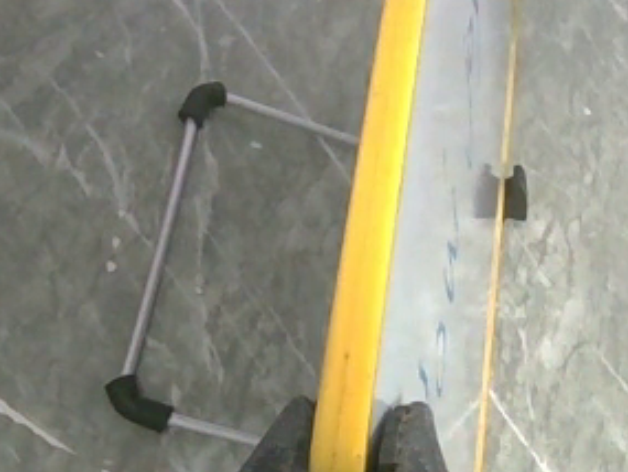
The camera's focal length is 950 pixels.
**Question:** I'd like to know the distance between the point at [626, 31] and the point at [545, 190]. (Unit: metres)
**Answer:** roughly 0.164 m

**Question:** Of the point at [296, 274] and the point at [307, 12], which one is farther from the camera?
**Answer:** the point at [307, 12]

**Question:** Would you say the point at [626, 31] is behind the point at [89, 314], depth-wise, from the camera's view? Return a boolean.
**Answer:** true

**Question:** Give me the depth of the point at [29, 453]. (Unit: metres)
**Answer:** roughly 0.330 m

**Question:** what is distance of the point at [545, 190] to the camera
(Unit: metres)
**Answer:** roughly 0.504 m

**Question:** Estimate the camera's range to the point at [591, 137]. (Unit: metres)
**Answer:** roughly 0.540 m

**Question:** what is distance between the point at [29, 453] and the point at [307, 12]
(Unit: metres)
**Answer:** roughly 0.253 m

